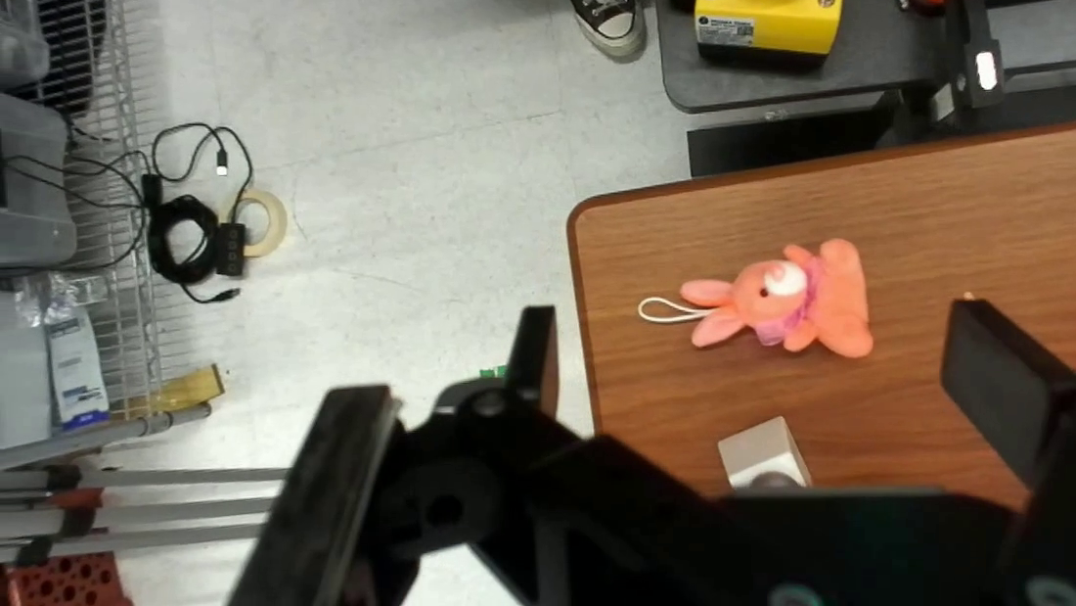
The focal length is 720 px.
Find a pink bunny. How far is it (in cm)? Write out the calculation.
Location: (793, 299)
Opposite edges: (707, 315), (865, 296)
Span in the image = √((865 − 707)² + (315 − 296)²) = 159 px
Physical span ≈ 7.5 cm
Depth = focal length × physical span ÷ span in the image = 720 × 7.5 ÷ 159 = 34.0 cm
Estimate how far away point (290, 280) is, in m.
1.24
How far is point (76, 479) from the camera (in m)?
0.83
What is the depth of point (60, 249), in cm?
111.8
